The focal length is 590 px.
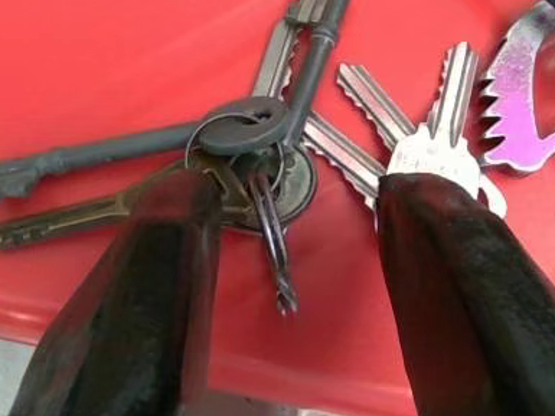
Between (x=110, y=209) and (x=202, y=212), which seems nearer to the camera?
(x=202, y=212)

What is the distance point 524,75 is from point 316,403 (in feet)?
0.26

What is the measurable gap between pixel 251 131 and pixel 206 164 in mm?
12

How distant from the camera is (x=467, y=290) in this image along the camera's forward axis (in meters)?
0.07

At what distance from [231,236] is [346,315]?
0.03m

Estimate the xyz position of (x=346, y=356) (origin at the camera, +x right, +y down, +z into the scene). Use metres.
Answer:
(0.013, 0.028, 0.113)

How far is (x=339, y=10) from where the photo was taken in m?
0.13

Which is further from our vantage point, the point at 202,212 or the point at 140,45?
the point at 140,45

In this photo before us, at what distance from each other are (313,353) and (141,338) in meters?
0.06

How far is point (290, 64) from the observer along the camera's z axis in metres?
0.13

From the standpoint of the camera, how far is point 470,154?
0.403 feet

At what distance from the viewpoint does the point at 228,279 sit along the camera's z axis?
0.12 metres

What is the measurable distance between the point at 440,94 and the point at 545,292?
7.1 cm

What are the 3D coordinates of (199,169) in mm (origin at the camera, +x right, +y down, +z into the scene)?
(-15, -8, 113)

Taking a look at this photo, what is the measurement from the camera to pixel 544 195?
121 millimetres

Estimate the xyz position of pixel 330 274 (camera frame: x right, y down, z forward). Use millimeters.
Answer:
(10, 13, 118)

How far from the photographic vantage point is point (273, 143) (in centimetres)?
11.5

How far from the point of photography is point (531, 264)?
0.07 m

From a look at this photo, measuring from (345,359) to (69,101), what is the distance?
0.267ft

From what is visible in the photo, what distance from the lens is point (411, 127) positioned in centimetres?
12.4
